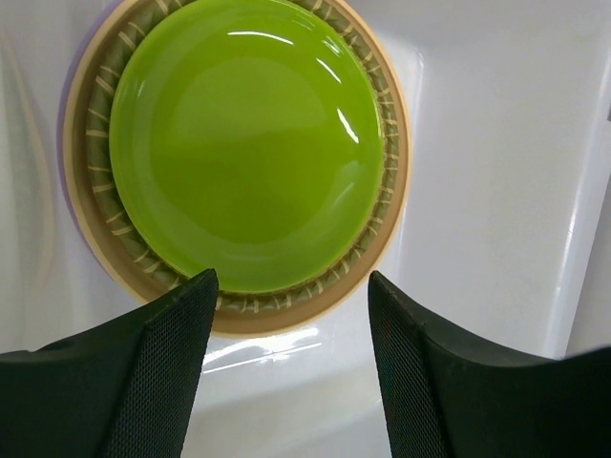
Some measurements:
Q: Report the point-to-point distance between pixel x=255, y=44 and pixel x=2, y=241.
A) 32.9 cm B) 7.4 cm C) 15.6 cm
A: C
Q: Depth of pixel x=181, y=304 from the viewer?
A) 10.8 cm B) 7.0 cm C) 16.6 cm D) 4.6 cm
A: A
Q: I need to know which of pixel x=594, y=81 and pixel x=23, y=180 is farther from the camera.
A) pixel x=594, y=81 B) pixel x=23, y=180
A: A
